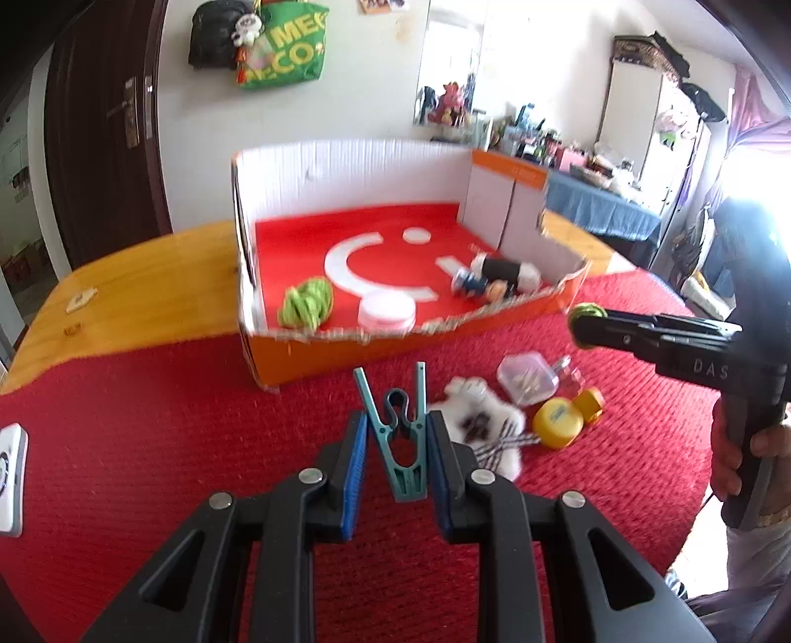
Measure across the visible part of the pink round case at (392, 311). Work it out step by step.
Physical size: about 3.8 cm
Endpoints: (358, 311), (416, 312)
Size in pixels = sqrt((416 - 358)^2 + (312 - 311)^2) = 58 px
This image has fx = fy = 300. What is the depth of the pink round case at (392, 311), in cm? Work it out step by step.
Distance = focal length * physical size / size in pixels = 300 * 3.8 / 58 = 19.7 cm
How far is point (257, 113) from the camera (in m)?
0.877
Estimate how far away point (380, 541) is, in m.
0.115
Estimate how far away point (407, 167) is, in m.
0.312
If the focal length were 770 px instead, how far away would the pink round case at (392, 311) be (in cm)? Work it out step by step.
Distance = focal length * physical size / size in pixels = 770 * 3.8 / 58 = 50.4 cm
